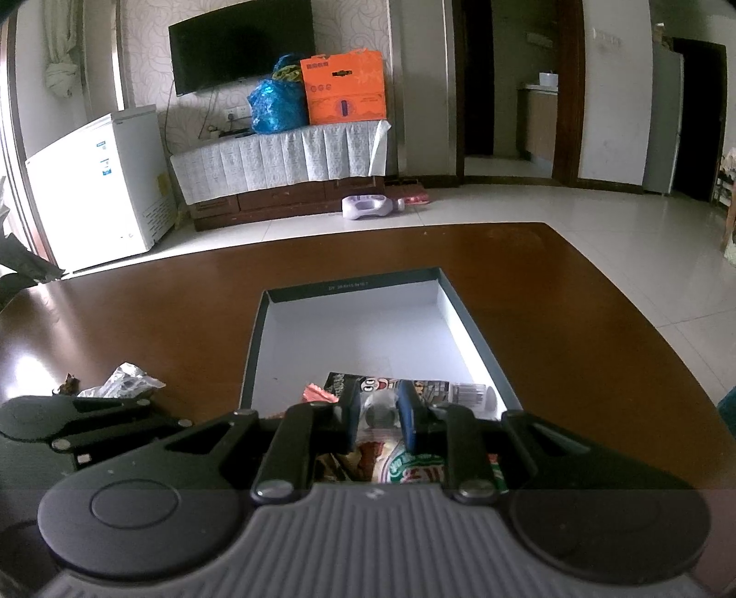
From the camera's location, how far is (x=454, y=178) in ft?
7.550

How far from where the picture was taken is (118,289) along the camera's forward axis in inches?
17.71

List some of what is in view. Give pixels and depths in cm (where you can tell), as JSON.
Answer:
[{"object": "grey box", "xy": [258, 340], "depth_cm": 29.1}, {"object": "brown table", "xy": [574, 322], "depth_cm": 32.6}, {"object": "clear-topped snack packet", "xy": [379, 411]}]

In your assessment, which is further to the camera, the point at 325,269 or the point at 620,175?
the point at 620,175

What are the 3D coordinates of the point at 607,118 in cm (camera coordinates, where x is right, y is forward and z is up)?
(195.0, 205.7, 155.4)

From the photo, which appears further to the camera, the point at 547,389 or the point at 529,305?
the point at 529,305

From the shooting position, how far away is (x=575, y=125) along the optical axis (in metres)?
2.129

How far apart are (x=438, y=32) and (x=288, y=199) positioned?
1484 millimetres

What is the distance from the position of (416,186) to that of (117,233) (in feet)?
6.351

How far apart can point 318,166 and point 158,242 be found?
3.831 ft

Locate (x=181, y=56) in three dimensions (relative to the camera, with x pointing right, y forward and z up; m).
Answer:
(-1.260, 1.546, 1.625)

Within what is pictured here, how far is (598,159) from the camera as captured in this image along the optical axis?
2.281 meters

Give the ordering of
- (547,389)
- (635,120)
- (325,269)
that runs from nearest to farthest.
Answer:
1. (547,389)
2. (325,269)
3. (635,120)

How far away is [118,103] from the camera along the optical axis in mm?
1674

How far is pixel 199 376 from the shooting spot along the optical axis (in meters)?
0.294

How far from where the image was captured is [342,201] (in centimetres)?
193.8

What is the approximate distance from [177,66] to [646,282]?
3.012m

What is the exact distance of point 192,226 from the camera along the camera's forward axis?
205.4 centimetres
